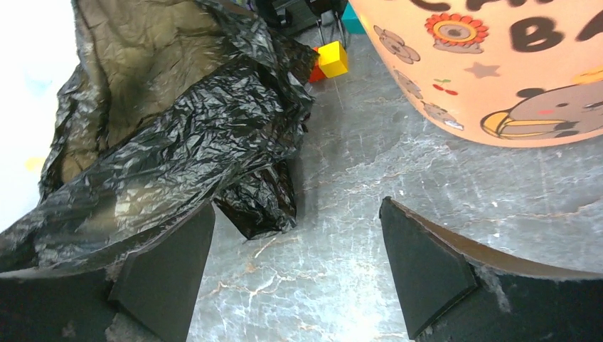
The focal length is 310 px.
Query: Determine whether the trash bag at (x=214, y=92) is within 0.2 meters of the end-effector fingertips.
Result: yes
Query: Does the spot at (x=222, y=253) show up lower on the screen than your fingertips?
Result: yes
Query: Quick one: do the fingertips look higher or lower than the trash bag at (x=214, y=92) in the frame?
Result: lower
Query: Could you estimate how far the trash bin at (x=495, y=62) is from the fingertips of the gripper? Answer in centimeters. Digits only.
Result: 10.9
